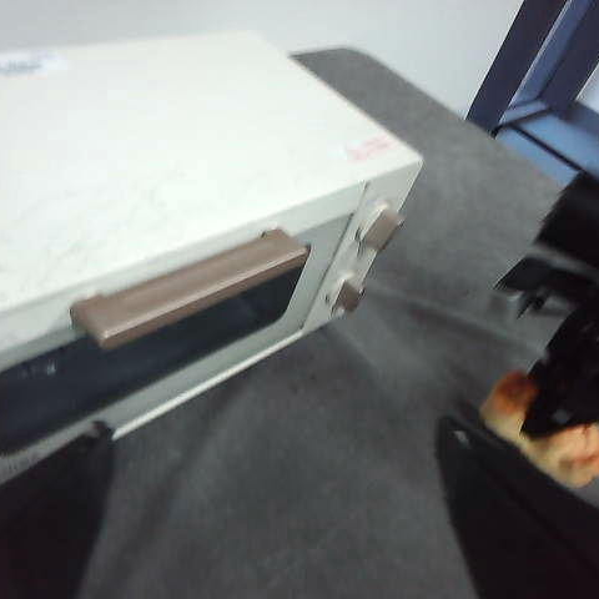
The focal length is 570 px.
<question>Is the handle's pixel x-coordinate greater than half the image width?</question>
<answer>no</answer>
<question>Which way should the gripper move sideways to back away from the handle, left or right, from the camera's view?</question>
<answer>right</answer>
